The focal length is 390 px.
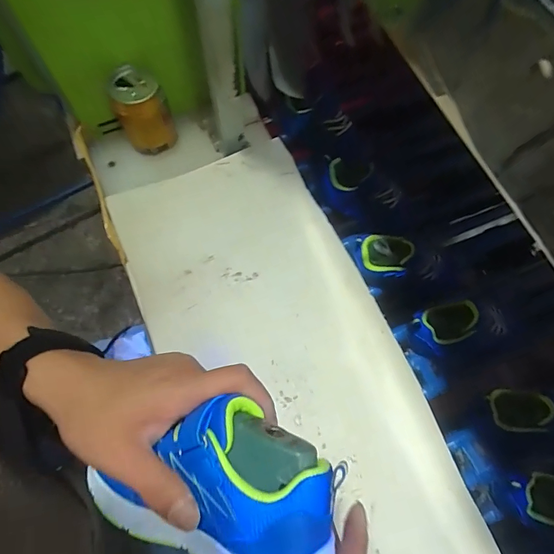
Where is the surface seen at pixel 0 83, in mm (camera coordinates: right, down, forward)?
(-871, -611, 1245)

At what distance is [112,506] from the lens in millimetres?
244

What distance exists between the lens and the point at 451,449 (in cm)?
46.5

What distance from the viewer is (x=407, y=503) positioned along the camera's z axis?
0.37 metres

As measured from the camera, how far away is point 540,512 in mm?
399

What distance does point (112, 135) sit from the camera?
541 millimetres

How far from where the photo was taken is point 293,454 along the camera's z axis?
21.6cm

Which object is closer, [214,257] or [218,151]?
[214,257]

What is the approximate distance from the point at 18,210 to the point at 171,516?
1.23 metres

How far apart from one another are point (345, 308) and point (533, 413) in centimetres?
22.6

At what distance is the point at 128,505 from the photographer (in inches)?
9.47

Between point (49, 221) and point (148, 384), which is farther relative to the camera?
point (49, 221)

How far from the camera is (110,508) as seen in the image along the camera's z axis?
0.24 metres

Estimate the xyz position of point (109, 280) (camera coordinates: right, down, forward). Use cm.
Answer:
(-53.4, 1.1, 125.1)

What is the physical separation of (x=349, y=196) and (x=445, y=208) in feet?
0.51

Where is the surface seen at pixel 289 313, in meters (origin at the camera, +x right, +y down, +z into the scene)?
(0.014, 0.041, 0.444)

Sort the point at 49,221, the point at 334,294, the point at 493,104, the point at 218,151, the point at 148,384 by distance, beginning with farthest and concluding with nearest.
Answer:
the point at 49,221
the point at 493,104
the point at 218,151
the point at 334,294
the point at 148,384

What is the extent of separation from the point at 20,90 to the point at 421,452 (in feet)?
5.08

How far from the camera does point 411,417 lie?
1.316 ft

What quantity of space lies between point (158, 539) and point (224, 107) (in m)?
0.48

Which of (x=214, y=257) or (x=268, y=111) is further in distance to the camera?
(x=268, y=111)

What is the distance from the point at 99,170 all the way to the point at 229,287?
9.58 inches

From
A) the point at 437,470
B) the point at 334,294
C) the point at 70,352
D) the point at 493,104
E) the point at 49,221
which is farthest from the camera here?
the point at 49,221
